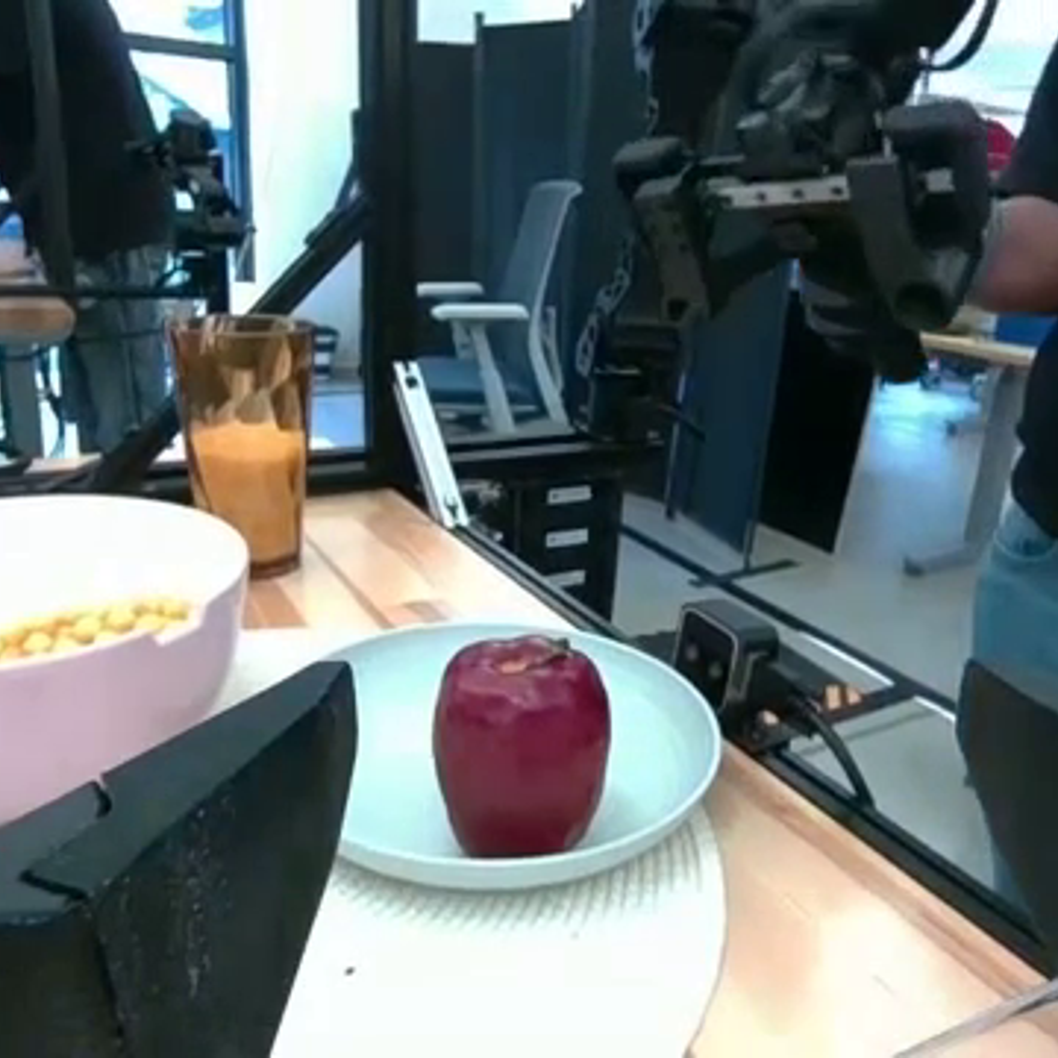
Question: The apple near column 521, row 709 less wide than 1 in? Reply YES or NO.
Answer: NO

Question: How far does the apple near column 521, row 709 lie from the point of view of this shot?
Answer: 0.325 m

